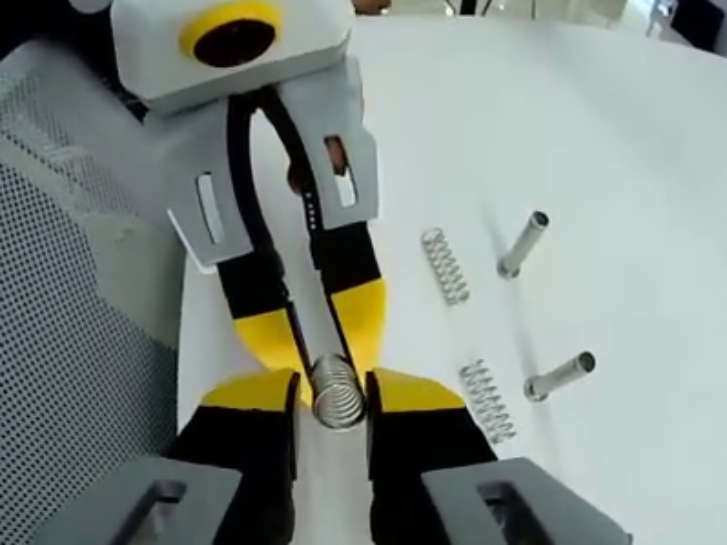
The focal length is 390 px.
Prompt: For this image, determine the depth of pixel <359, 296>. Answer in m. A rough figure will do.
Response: approx. 0.14 meters

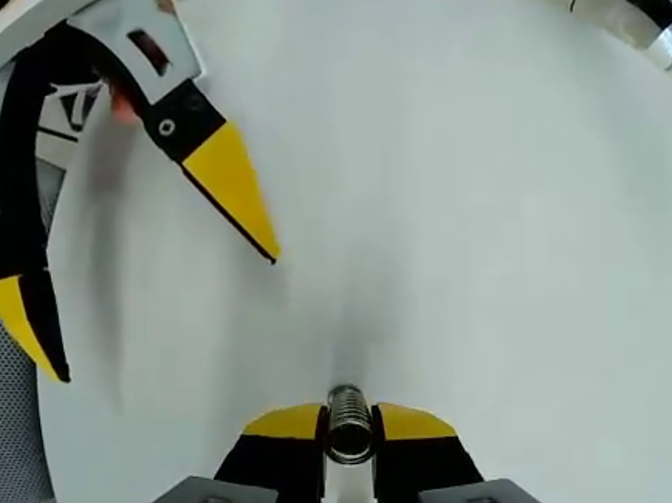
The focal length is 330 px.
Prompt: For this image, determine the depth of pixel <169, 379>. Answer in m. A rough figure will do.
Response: approx. 0.14 meters

